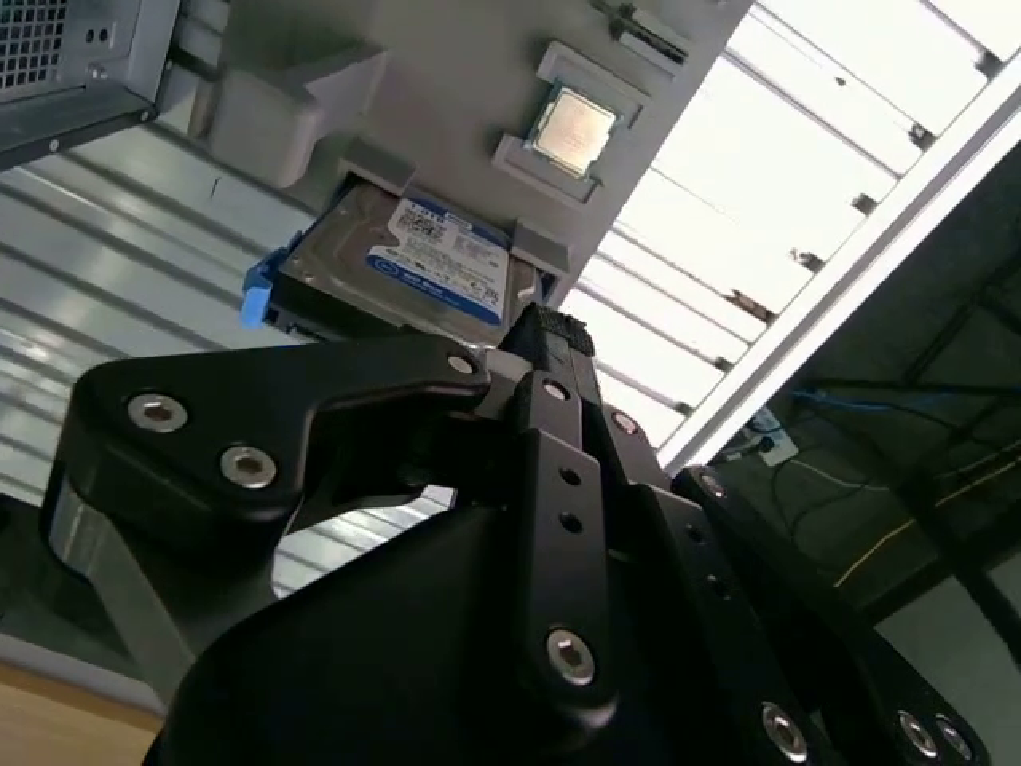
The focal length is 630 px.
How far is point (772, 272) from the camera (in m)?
0.37
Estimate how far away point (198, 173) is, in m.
0.35
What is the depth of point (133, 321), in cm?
40.2
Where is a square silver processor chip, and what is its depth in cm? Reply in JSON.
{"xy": [576, 126], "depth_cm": 31.0}
